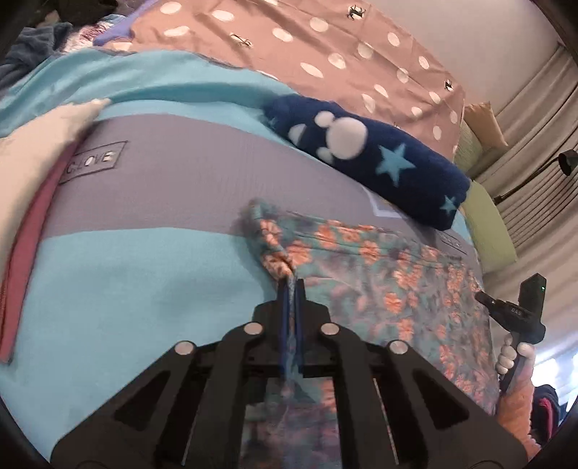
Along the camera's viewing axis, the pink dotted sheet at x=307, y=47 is 518 millimeters out.
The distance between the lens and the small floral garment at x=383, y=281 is 169 millimeters.
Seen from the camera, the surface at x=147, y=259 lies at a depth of 111 millimeters.
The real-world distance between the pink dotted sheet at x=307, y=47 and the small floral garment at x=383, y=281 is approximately 704 millimeters.
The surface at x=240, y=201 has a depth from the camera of 161 millimeters.
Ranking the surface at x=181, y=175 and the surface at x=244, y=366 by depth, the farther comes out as the surface at x=181, y=175.
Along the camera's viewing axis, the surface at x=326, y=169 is 257 millimeters out.
